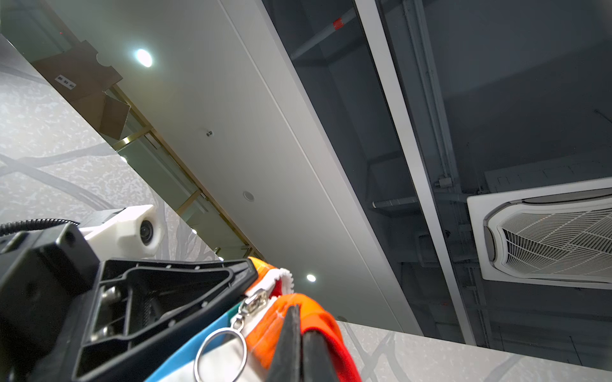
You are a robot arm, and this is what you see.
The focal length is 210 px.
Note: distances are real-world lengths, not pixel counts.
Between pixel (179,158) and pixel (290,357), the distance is 9ft.
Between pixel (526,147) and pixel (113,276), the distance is 9ft.
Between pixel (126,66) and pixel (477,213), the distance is 10ft.
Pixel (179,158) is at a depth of 8ft.
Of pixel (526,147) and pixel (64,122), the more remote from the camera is pixel (526,147).
